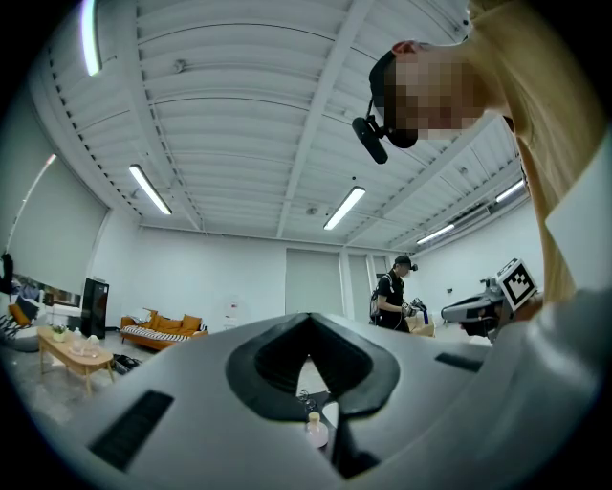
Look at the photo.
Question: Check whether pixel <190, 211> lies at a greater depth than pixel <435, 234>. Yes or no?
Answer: No

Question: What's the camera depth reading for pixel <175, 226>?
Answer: 9 feet

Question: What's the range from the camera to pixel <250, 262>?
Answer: 10 feet

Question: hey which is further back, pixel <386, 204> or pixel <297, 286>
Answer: Pixel <297, 286>

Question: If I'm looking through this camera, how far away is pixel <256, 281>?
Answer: 10 feet

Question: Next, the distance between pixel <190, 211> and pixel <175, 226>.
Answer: 3 feet

